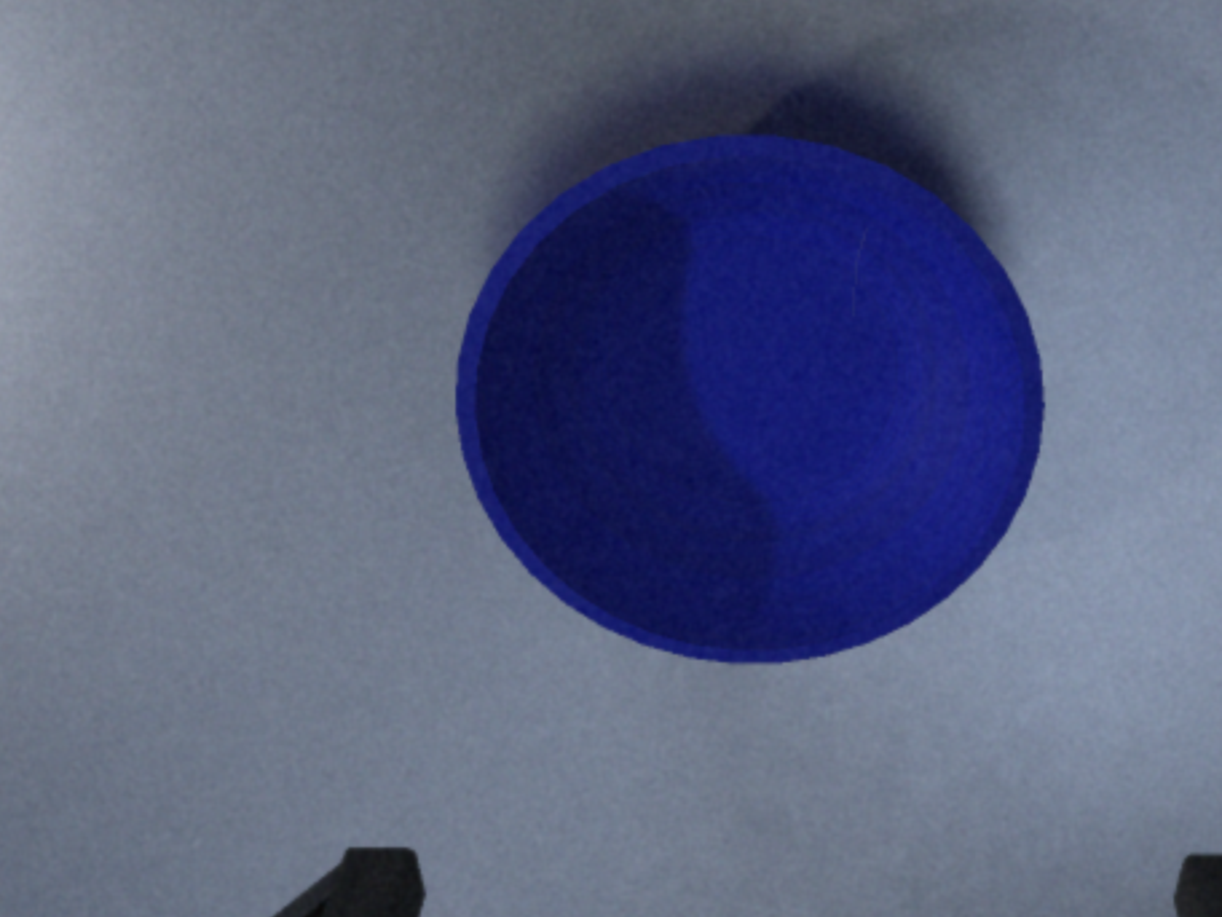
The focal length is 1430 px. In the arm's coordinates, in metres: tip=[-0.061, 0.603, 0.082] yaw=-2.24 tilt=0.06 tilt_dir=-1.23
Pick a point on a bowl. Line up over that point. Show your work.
Bowl: at (749, 400)
Where the gripper would land: (786, 380)
Gap right in the image ~ -0.006 m
Gap up in the image ~ -0.004 m
Image right, in the arm's axes = (cos(yaw), sin(yaw)) = (cos(-2.24), sin(-2.24)) = (-0.620, -0.784)
Image up, in the arm's axes = (-sin(yaw), cos(yaw)) = (0.784, -0.620)
Move = gap right * image right + gap up * image up = -0.006 * (-0.620, -0.784) + (-0.004) * (0.784, -0.620) = (0.001, 0.007) m
New position = tip + move = (-0.061, 0.603) + (0.001, 0.007) = (-0.060, 0.610) m
Length of the move = sqrt(0.001**2 + 0.007**2) = 0.007 m
Lined up to begin with (within 0.02 m)? 0.007 < 0.02, so yes
